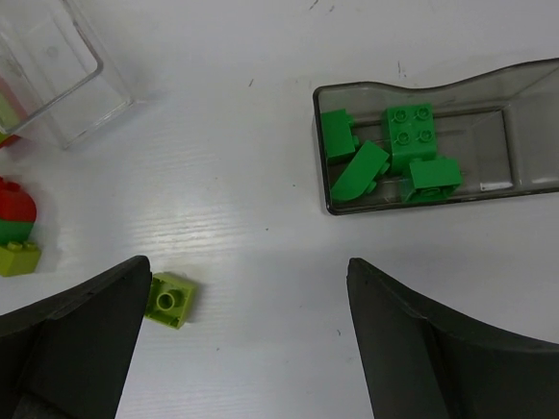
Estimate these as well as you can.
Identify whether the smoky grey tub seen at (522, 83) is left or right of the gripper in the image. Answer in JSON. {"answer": "right"}
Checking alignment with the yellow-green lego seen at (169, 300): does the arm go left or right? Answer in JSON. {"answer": "left"}
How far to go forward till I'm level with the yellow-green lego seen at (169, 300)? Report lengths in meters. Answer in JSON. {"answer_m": 0.054}
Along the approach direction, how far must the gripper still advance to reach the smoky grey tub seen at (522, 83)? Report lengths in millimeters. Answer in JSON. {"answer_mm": 160}
